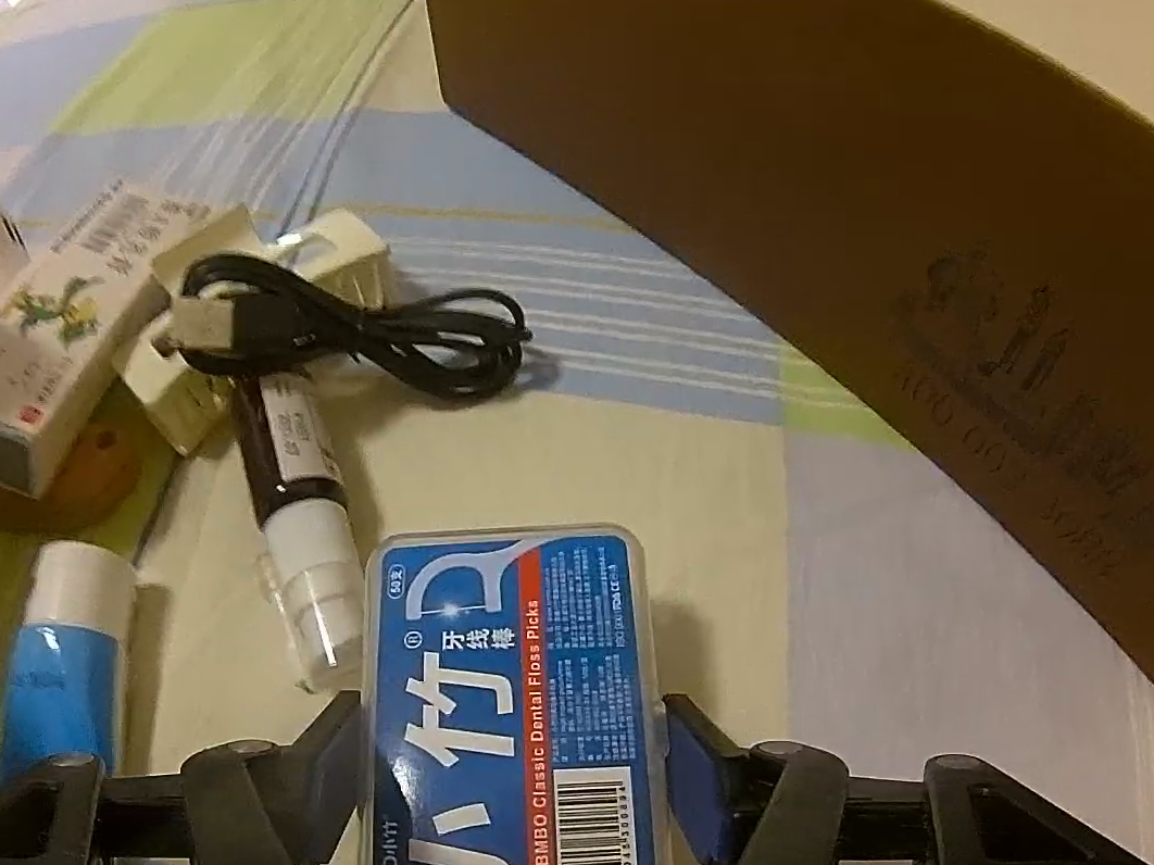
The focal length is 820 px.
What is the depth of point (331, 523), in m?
0.185
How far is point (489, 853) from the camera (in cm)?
11.6
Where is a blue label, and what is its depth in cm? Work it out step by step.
Location: (512, 822)
Edges: (374, 742), (647, 732)
Size in the image = sqrt((647 - 374)**2 + (742 - 732)**2) = 273 px
Actual size ~ 4.3 cm
Depth = focal length * actual size / size in the image = 820 * 4.3 / 273 = 12.9 cm
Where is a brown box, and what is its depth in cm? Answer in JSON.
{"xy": [994, 150], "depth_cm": 12.7}
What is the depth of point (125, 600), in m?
0.187
